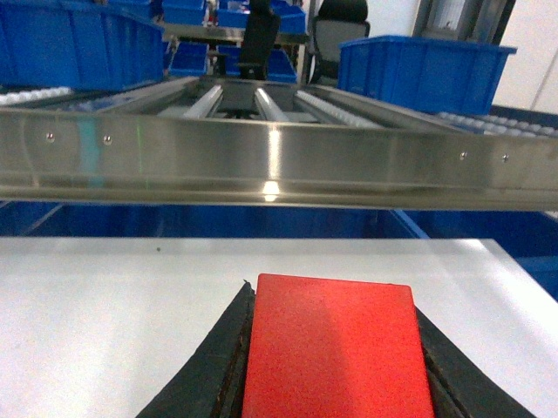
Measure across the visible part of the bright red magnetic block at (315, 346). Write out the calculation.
Real size ≈ 3.4 cm
Opposite edges: (250, 346), (420, 346)
Size in pixels = 420 − 250 = 170 px
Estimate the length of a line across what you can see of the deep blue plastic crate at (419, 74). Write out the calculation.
Real size ≈ 49.9 cm
Opposite edges: (339, 67), (498, 81)
Size in pixels = √((498 − 339)² + (81 − 67)²) = 160 px
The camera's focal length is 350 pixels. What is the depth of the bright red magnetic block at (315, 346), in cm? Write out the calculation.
Distance = focal length × real size ÷ size in pixels = 350 × 3.4 ÷ 170 = 7.0 cm
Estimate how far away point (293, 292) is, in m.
0.080
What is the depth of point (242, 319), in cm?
7.4
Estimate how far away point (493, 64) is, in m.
0.895
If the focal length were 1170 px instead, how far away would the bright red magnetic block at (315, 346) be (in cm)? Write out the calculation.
Distance = focal length × real size ÷ size in pixels = 1170 × 3.4 ÷ 170 = 23.4 cm
